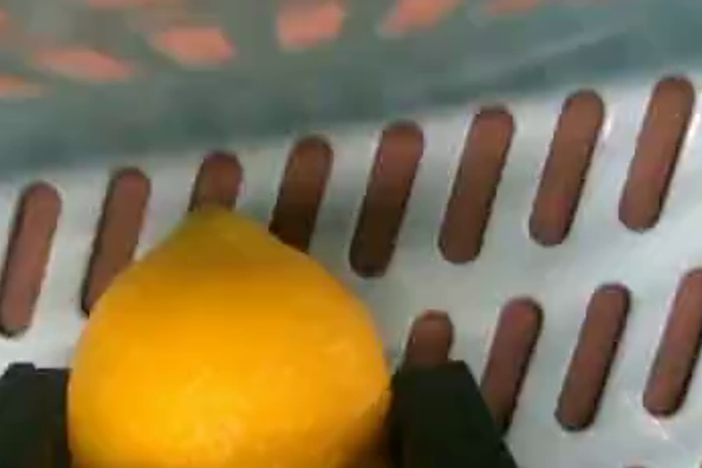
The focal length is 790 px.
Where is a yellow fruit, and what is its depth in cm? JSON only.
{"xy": [228, 389], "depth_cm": 11.7}
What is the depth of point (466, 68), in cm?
18.5
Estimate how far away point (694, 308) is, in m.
0.190
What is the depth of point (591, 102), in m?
0.186
